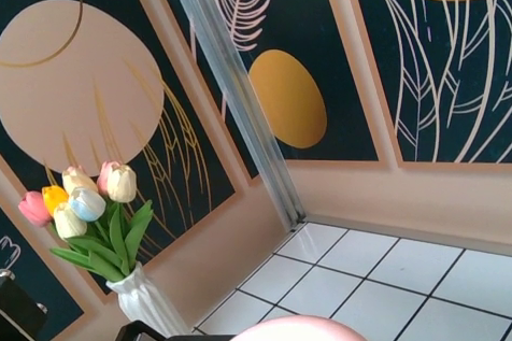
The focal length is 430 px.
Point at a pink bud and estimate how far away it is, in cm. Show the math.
Position in the image: (30, 207)
Endpoints: (27, 193), (40, 226)
Apparent size = sqrt((40 - 27)^2 + (226 - 193)^2) = 35 px
Actual size: about 4.3 cm
Distance from the camera = focal length * actual size / apparent size = 430 * 4.3 / 35 = 52.8 cm
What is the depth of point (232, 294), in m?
0.74
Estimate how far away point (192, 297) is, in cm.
75.9
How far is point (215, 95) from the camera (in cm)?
76.5
